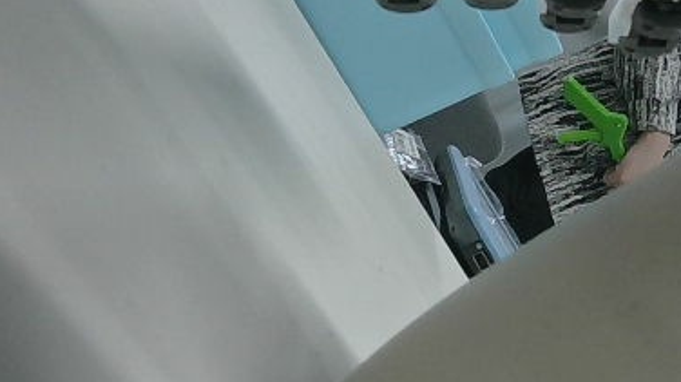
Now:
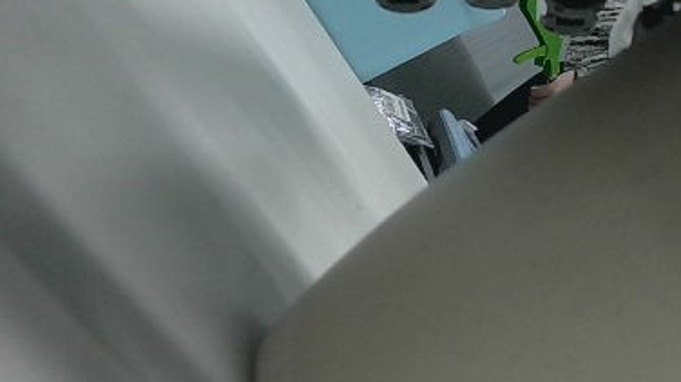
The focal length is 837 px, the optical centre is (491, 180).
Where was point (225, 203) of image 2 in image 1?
[280, 289]
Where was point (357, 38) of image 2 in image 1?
[378, 96]
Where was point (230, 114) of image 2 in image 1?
[280, 201]
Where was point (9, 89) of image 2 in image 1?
[133, 220]
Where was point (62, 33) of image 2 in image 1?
[162, 158]
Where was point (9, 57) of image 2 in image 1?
[131, 190]
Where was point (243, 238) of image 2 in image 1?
[294, 319]
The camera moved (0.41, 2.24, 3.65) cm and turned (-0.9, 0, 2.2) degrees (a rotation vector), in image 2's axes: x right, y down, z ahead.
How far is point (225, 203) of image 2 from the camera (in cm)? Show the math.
Match in image 1: (280, 289)
Lens distortion: small
With the camera's turn undone = (280, 289) rotated by (0.9, 0, -2.2) degrees = (284, 284)
Shift in y = 284 - 203 = 81 px
Pixels from centre = 284 - 180 = 104 px
Depth = (focal length · move down - pixels from centre · move ahead) / shift = (837 · 2.24 - 104 · 3.65) / 81 = (1874.88 - 379.6) / 81 = 1495.28 / 81 = 18.5 cm
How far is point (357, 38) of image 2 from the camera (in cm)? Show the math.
Match in image 1: (378, 96)
Lens distortion: small
With the camera's turn undone = (378, 96) rotated by (0.9, 0, -2.2) degrees = (374, 87)
Shift in y = 87 - 38 = 49 px
Pixels from centre = 87 - 180 = -93 px
Depth = (focal length · move down - pixels from centre · move ahead) / shift = (837 · 2.24 - (-93) · 3.65) / 49 = (1874.88 - (-339.45)) / 49 = 2214.33 / 49 = 45.2 cm
